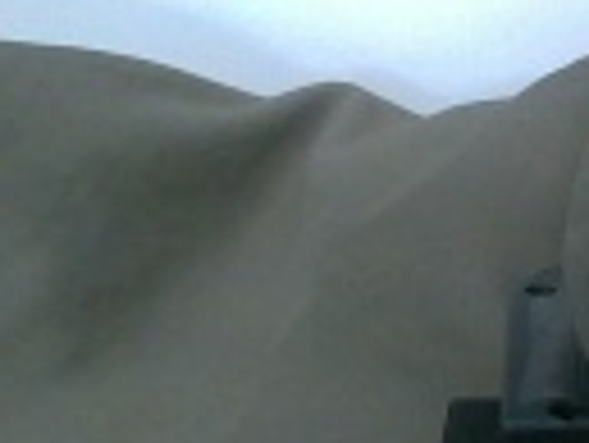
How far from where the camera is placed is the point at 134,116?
0.203 meters

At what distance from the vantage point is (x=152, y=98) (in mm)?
208

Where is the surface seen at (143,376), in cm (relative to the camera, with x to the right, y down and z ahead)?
(-2.5, 2.7, 18.4)

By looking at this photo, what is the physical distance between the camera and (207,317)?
7.36 inches

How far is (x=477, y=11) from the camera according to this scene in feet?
0.562

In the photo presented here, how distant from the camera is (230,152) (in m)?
0.197

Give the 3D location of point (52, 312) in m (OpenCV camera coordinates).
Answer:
(-0.041, 0.017, 0.192)

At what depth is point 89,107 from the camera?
20.5 cm

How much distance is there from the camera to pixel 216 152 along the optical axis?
19.7cm

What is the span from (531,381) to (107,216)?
0.126m

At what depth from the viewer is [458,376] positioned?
156 mm

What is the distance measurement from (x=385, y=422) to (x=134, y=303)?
0.188ft

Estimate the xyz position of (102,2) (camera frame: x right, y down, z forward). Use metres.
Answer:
(-0.036, -0.044, 0.219)

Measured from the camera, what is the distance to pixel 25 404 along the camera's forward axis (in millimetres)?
185
